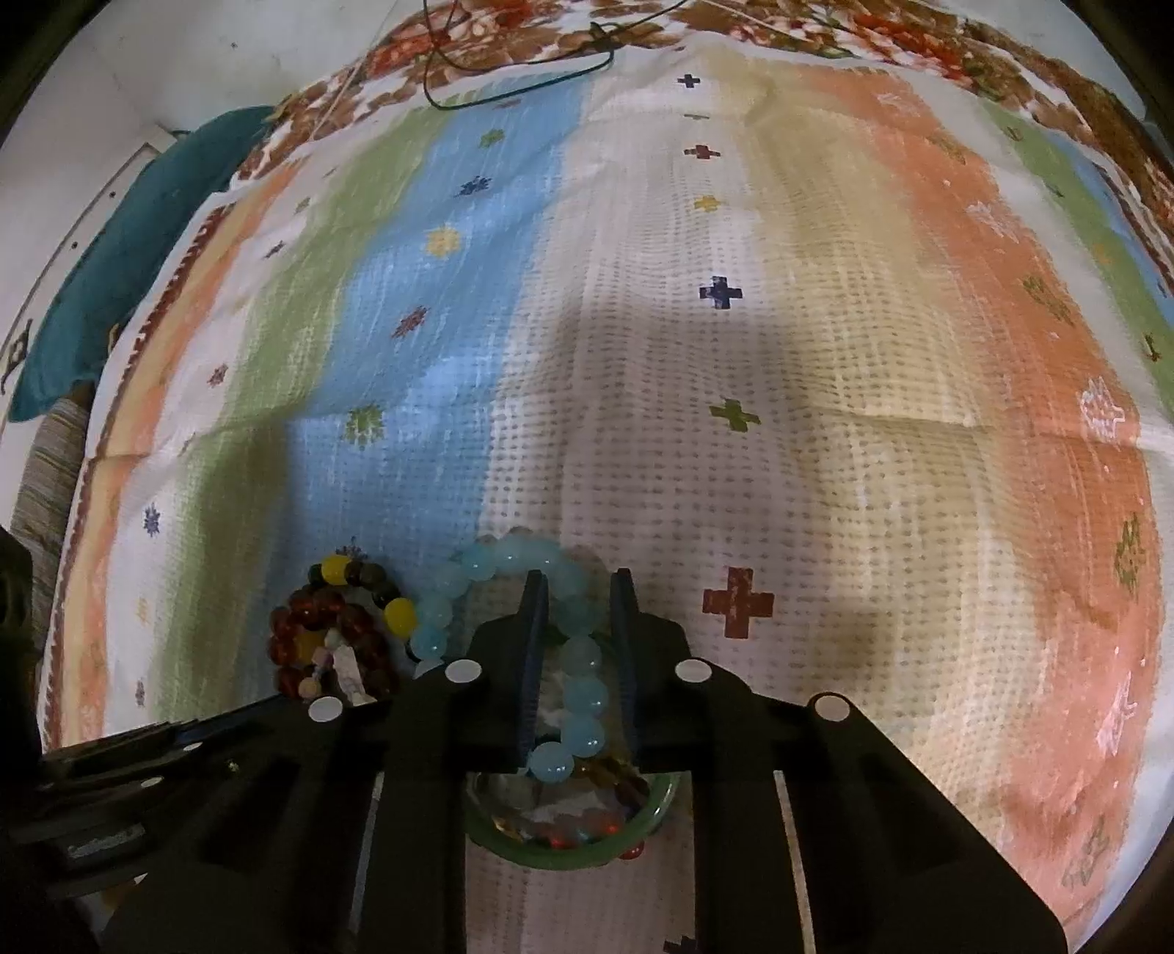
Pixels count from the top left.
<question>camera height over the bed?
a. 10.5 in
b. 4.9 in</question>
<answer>b</answer>
